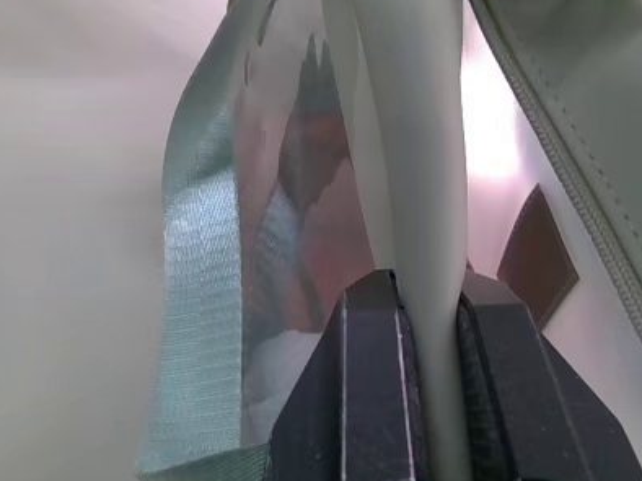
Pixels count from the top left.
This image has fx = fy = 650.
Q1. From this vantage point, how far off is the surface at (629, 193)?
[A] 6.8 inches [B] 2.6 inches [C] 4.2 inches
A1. [C] 4.2 inches

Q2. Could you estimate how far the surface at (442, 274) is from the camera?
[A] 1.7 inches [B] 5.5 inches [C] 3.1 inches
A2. [C] 3.1 inches

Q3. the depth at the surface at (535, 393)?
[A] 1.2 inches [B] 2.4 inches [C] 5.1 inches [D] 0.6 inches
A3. [B] 2.4 inches

